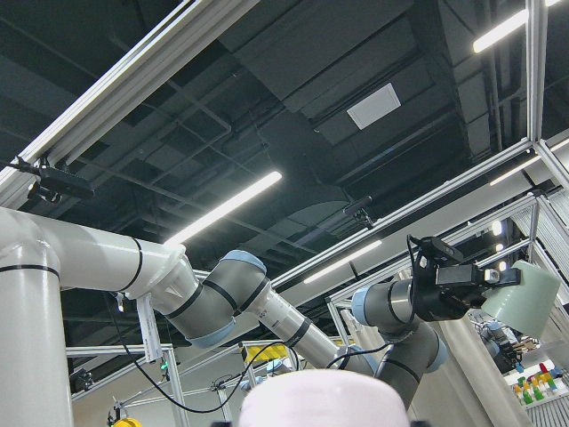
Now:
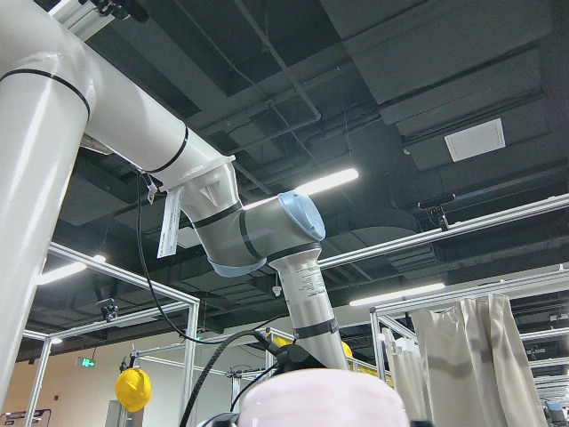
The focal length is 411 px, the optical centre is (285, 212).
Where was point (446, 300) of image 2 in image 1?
[387, 274]
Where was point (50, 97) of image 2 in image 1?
[26, 287]
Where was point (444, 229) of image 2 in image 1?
[369, 227]
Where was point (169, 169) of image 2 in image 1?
[134, 284]
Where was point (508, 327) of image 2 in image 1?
hidden
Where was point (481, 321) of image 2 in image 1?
hidden
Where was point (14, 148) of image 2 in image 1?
[18, 347]
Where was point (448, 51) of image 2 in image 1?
[330, 39]
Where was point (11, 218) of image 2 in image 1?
[40, 410]
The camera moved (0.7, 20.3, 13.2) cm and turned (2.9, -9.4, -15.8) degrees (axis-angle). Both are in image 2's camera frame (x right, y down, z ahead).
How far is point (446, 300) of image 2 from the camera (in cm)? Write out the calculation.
In image 1: (387, 274)
Lens distortion: small
With the camera's turn undone = (387, 274) rotated by (-2.9, 9.4, 15.8) degrees = (437, 336)
Disparity in y = 336 - 300 = 36 px
Pixels from centre = 336 - 212 = 124 px
Depth = (focal length · move down - pixels from centre · move ahead) / disparity = (411 · 20.3 - 124 · 13.2) / 36 = (8343.3 - 1636.8) / 36 = 6706.5 / 36 = 186.3 cm
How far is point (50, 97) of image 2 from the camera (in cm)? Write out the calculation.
In image 1: (26, 287)
Lens distortion: small
With the camera's turn undone = (26, 287) rotated by (-2.9, 9.4, 15.8) degrees = (98, 242)
Disparity in y = 242 - 97 = 145 px
Pixels from centre = 242 - 212 = 30 px
Depth = (focal length · move down - pixels from centre · move ahead) / disparity = (411 · 20.3 - 30 · 13.2) / 145 = (8343.3 - 396) / 145 = 7947.3 / 145 = 54.8 cm
